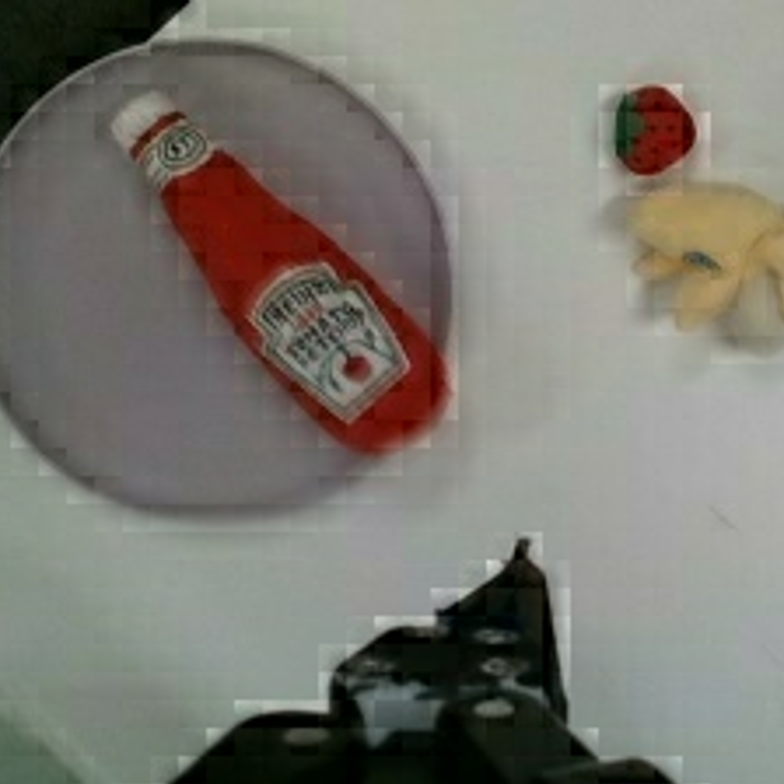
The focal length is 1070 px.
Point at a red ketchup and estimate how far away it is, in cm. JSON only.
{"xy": [281, 313], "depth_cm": 49.2}
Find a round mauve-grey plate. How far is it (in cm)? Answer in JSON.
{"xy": [61, 383], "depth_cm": 53.8}
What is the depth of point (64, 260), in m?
0.536
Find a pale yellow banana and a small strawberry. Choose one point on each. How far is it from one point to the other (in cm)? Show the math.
Pale yellow banana: at (736, 264), depth ≈ 54.0 cm
Small strawberry: at (652, 127), depth ≈ 54.3 cm
Difference across the image ≈ 8.1 cm
Depth difference = 54.3 - 54.0 = 0.3 cm
Straight-line distance = √(difference across the image² + depth difference²) = √(8.1² + 0.3²) = 8.1 cm
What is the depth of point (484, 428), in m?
0.557
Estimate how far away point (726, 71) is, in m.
0.565
